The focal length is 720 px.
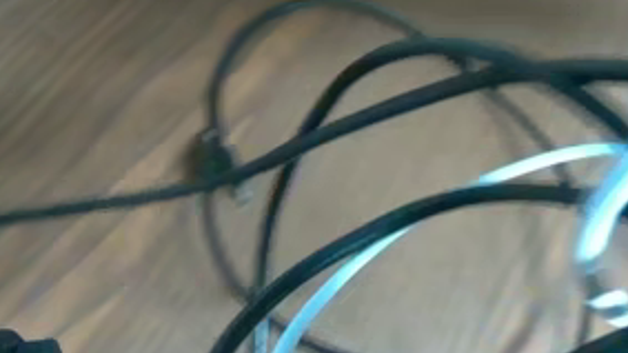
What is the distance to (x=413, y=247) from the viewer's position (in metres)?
0.362

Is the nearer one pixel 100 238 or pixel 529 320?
pixel 100 238

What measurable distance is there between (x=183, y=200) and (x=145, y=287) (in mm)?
42

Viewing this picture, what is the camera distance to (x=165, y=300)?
1.044 ft

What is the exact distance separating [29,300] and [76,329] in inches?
0.87

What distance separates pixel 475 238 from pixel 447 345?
0.189 feet

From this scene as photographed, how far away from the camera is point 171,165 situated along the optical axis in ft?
1.112

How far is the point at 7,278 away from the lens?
30.3cm

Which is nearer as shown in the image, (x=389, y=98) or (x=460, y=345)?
(x=460, y=345)

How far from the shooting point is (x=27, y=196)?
316 mm

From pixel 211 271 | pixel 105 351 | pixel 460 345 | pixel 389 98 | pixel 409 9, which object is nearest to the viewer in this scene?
pixel 105 351

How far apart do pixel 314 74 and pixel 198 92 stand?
6.2 centimetres

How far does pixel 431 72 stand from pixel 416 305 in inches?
5.15

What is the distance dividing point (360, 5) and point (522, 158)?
0.411ft

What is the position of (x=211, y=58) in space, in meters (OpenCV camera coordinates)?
(-0.051, -0.060, 0.364)

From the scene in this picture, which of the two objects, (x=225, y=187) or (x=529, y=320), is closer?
(x=225, y=187)

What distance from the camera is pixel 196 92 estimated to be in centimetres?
35.5

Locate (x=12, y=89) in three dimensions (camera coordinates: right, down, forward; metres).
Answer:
(-0.136, -0.040, 0.329)

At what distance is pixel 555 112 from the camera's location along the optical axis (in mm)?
419

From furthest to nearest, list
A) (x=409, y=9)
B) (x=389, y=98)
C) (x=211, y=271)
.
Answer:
1. (x=409, y=9)
2. (x=389, y=98)
3. (x=211, y=271)

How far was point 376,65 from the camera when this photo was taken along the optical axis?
0.391m

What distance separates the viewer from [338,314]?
33.9 cm

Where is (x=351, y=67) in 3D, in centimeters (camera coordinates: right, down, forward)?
(2.1, -5.9, 38.6)
